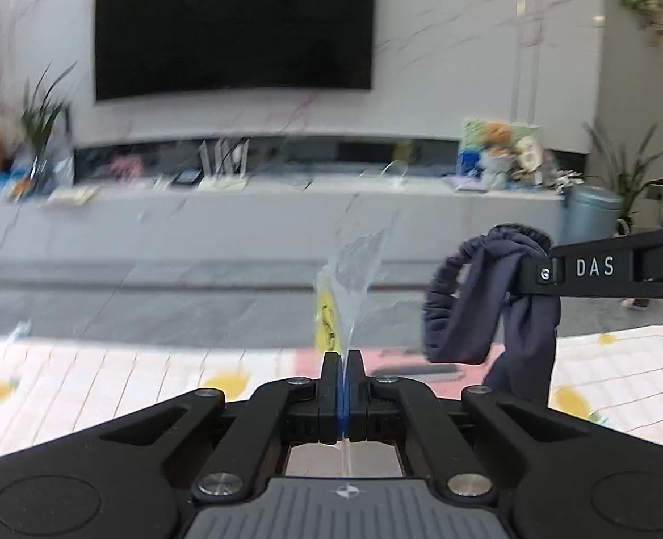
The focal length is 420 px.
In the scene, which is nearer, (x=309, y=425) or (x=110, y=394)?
(x=309, y=425)

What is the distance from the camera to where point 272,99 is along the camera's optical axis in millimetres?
1668

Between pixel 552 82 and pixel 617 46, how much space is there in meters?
0.483

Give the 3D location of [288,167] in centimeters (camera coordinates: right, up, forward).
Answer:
(-18.6, 43.9, 179.4)

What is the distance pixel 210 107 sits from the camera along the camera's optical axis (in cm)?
166.7

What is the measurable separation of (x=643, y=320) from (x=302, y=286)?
133.6 centimetres

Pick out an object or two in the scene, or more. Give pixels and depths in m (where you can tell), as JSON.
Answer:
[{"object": "large black television", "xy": [233, 15], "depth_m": 1.415}, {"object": "long low grey cabinet", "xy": [254, 222], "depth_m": 1.643}, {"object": "tablecloth", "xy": [76, 381], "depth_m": 0.463}, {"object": "dark blue fabric scrunchie", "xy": [487, 307]}, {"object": "clear plastic bag", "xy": [349, 283]}]

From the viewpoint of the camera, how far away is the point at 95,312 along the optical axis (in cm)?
133.8

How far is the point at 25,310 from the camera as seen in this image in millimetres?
1304

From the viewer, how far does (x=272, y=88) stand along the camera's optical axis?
1.567 metres

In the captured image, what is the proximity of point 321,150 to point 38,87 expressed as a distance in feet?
4.659

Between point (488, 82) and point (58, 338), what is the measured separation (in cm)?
197.0

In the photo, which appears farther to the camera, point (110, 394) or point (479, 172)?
point (479, 172)

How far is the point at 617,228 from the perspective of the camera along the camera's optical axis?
5.461ft

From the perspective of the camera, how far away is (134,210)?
1590 mm

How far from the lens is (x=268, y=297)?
1.469 metres

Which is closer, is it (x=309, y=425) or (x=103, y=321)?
(x=309, y=425)

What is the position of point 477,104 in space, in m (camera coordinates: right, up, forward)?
(0.643, 0.730, 1.705)
